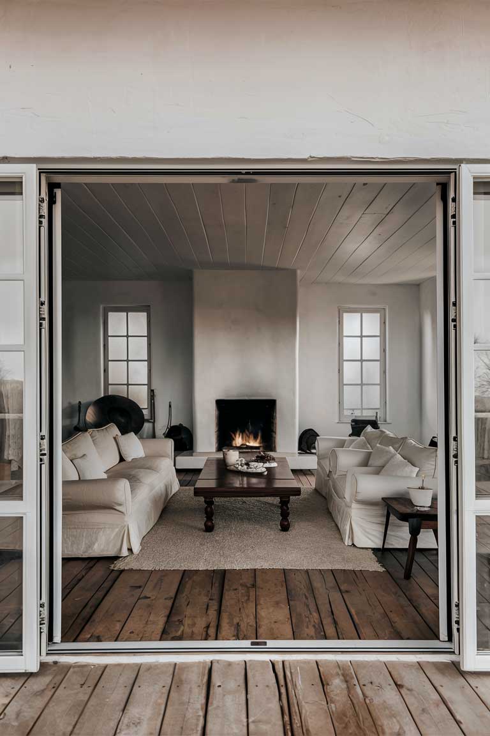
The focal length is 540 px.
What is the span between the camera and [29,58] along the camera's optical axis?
248 cm

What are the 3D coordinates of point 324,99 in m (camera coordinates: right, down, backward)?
(0.37, -1.24, -2.50)

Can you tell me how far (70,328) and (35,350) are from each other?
6.01m

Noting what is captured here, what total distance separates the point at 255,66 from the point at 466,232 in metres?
1.24

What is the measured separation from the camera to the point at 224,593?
336 cm

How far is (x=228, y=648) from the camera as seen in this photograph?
2557 mm

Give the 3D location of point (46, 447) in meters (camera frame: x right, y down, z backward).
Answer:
(-0.93, 0.37, -2.53)

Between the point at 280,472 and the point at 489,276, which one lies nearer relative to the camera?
the point at 489,276

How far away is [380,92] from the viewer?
2.49 m

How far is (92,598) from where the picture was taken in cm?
326

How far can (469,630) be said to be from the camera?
2.40 m

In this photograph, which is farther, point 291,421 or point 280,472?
point 291,421

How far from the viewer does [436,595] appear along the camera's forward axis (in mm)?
3285

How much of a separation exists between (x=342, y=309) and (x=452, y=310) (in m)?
6.00

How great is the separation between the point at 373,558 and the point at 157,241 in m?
3.92

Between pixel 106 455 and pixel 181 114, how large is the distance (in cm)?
362

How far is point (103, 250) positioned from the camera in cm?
636

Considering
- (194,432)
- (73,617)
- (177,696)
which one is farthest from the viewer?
(194,432)

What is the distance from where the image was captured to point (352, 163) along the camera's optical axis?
2539 millimetres

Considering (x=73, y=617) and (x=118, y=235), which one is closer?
(x=73, y=617)

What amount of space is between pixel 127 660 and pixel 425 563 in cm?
235

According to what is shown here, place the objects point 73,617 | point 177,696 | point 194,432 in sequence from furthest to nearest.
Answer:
1. point 194,432
2. point 73,617
3. point 177,696

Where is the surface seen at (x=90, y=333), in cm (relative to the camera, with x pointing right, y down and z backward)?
(-237, -54, -831)
